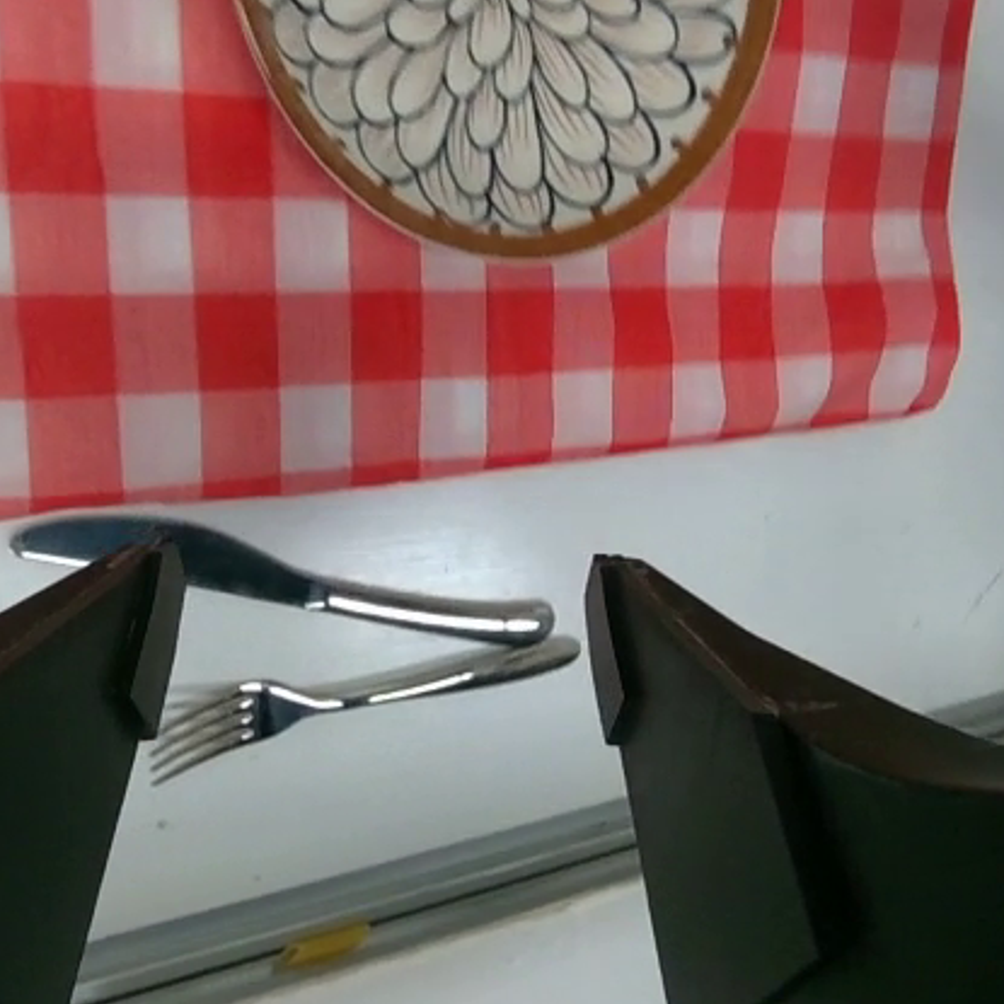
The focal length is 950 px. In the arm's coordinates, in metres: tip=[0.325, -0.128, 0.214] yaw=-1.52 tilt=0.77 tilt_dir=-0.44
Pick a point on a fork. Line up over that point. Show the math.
Fork: at (247, 712)
Where the gripper would land: (166, 401)
Gap right in the picture ≈ 0.028 m
Gap up in the picture ≈ -0.127 m
Picture right, in the arm's axes = (cos(yaw), sin(yaw)) = (cos(-1.52), sin(-1.52)) = (0.051, -0.999)
Picture up, in the arm's axes = (-sin(yaw), cos(yaw)) = (0.999, 0.051)
Move = gap right · picture right + gap up · picture up = 0.028 · (0.051, -0.999) + (-0.127) · (0.999, 0.051) = (-0.125, -0.034) m
New position = tip + move = (0.325, -0.128) + (-0.125, -0.034) = (0.200, -0.162) m
Length of the move = √((-0.125)² + (-0.034)²) = 0.130 m
Lined up before the move (within 0.02 m)? 0.130 ≥ 0.02, so no
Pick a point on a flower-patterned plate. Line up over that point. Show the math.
Flower-patterned plate: at (516, 59)
Where the gripper would land: (166, 401)
Gap right in the picture ≈ 0.129 m
Gap up in the picture ≈ 0.118 m
Picture right, in the arm's axes = (cos(yaw), sin(yaw)) = (cos(-1.52), sin(-1.52)) = (0.051, -0.999)
Picture up, in the arm's axes = (-sin(yaw), cos(yaw)) = (0.999, 0.051)
Move = gap right · picture right + gap up · picture up = 0.129 · (0.051, -0.999) + 0.118 · (0.999, 0.051) = (0.124, -0.123) m
New position = tip + move = (0.325, -0.128) + (0.124, -0.123) = (0.449, -0.251) m
Length of the move = √(0.124² + (-0.123)²) = 0.175 m
Lined up before the move (within 0.02 m)? 0.175 ≥ 0.02, so no
